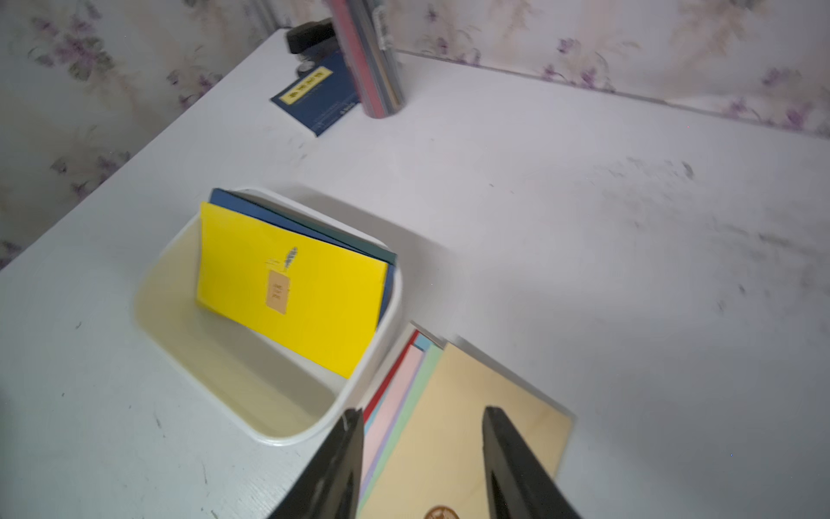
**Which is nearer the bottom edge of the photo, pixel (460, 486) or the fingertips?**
pixel (460, 486)

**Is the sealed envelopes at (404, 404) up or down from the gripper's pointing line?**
down

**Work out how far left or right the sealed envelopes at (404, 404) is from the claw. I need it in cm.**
left: 1.2 centimeters

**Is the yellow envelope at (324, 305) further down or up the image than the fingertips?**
up

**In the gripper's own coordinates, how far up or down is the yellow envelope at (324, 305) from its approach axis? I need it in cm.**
down: 6.4 centimeters

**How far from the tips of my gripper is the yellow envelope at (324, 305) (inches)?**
7.3 inches

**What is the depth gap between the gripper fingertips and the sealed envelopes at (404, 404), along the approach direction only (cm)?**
11.1 centimeters

